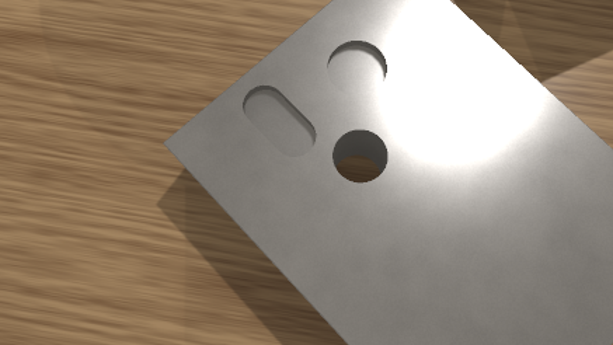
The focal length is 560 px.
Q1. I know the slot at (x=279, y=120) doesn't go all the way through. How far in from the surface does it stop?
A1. 5 mm.

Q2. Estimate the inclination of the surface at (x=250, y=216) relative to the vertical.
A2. 90 degrees.

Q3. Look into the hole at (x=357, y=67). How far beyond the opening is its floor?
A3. 5 mm.

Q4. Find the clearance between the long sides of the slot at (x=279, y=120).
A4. 20 mm.

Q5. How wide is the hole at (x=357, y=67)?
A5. 28 mm.

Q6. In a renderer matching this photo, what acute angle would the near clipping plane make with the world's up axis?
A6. 75 degrees.

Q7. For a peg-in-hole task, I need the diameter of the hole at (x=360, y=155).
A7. 25 mm.

